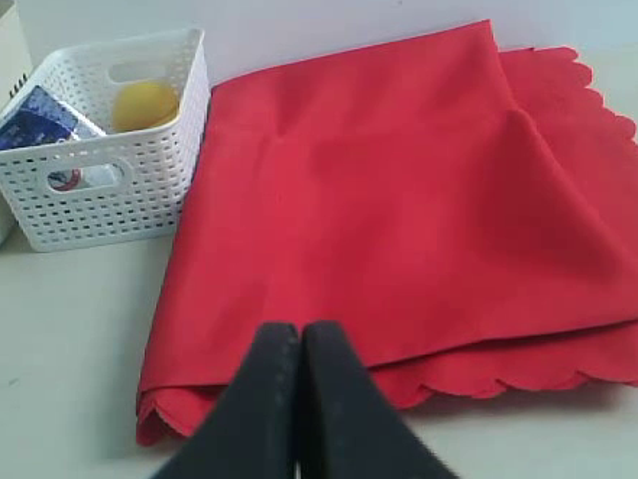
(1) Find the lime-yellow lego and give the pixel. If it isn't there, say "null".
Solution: null
(2) Which of the red cloth at pixel [414, 219] or pixel [411, 307] is the shorter distance from the camera? If it isn't there, say "null".
Solution: pixel [411, 307]
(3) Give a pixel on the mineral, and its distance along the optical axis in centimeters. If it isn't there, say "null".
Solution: null
(4) Please give distance of pixel [395, 444] from pixel [411, 458]. (Unit: centimeters) Just the number.
Solution: 0.3
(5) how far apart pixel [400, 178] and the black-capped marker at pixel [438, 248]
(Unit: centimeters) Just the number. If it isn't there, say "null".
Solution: null
(6) Would you say pixel [583, 316] sits under 17 cm away from the camera?
Solution: no
